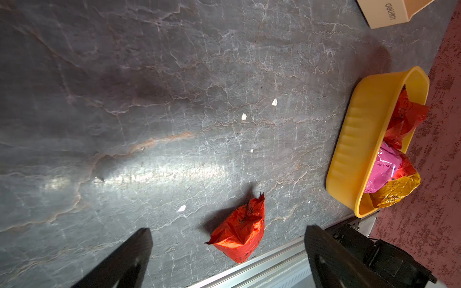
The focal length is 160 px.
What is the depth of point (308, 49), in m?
0.207
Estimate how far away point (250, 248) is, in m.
0.193
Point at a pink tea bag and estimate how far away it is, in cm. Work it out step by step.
Pixel: (388, 161)
Opposite edges: (376, 191), (392, 149)
Size in pixels = sqrt((392 - 376)**2 + (191 - 149)**2) = 45 px
True size ~ 7.5 cm
Distance from the camera = focal length * true size / size in pixels = 160 * 7.5 / 45 = 26.7 cm
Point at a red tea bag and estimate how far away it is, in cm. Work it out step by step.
Pixel: (237, 235)
Opposite edges: (230, 215), (261, 239)
Size in pixels = sqrt((261 - 230)**2 + (239 - 215)**2) = 39 px
True size ~ 4.7 cm
Distance from the camera = focal length * true size / size in pixels = 160 * 4.7 / 39 = 19.3 cm
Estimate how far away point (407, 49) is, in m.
0.359
